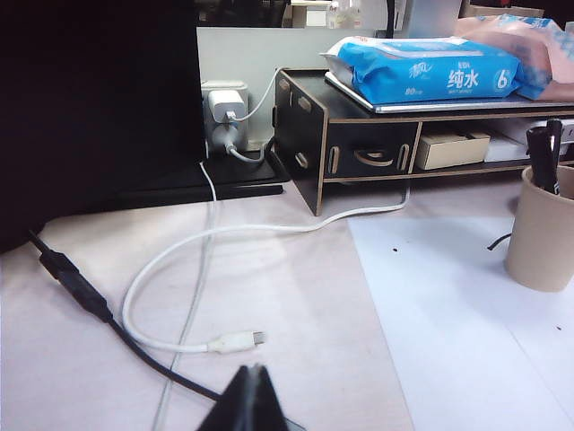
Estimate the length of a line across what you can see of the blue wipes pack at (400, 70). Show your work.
Physical size ~ 20.3 cm
Edges: (331, 70), (517, 70)
Size in the image = 517 - 331 = 186 px
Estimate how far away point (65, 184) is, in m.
0.342
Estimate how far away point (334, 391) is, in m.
0.264
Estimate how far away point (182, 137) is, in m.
0.414
